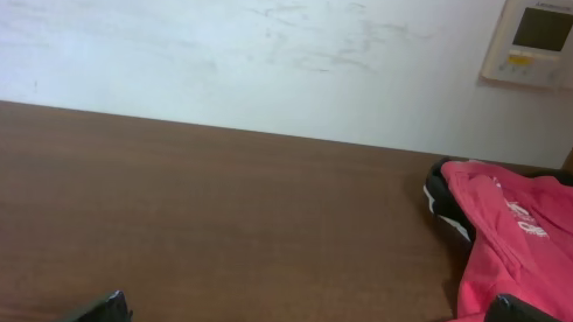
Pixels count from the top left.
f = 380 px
How far are the spot at pixel x=288, y=95 and the spot at pixel x=186, y=72 from each other (cm)?
Answer:
Around 16.3 centimeters, point to point.
Of the spot at pixel x=23, y=287 and the spot at pixel x=168, y=162, which sits deeper in the scene?
Answer:
That's the spot at pixel x=168, y=162.
how far away is the spot at pixel x=238, y=308 from the spot at pixel x=168, y=162
(in cm)
Answer:
About 25.8 centimeters.
From where the camera stands, is the spot at pixel x=325, y=231 or the spot at pixel x=288, y=95 closer?
Answer:
Pretty sure it's the spot at pixel x=325, y=231.
Guess how far the spot at pixel x=500, y=128 is from the lens. (in cm)
Answer:
It's roughly 63.8 centimeters from the lens.
Give me the range from the camera to the spot at pixel x=186, y=72. (in cm)
Answer:
The depth is 60.0 centimeters.
